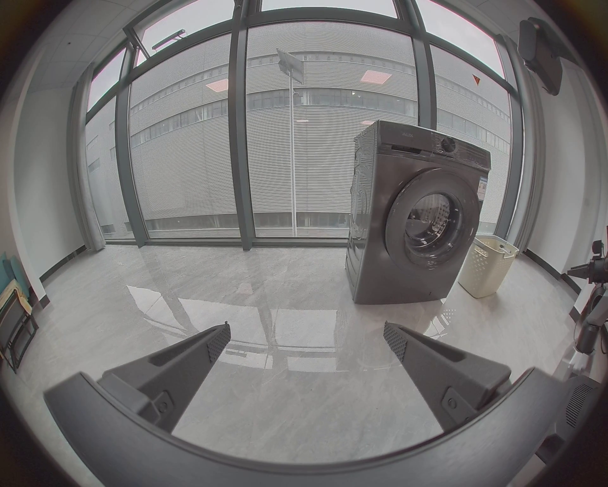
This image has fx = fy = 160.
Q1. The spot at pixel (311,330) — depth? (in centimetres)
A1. Depth: 68.7 centimetres.

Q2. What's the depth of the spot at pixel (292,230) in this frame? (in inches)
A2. Around 57.4 inches.

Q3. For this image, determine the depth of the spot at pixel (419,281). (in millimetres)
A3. It's roughly 710 millimetres from the lens.

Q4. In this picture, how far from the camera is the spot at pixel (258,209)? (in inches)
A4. 54.5 inches, roughly.

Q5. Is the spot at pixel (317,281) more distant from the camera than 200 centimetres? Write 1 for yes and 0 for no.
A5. 0

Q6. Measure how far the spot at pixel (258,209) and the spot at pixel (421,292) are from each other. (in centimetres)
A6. roughly 132.2 centimetres

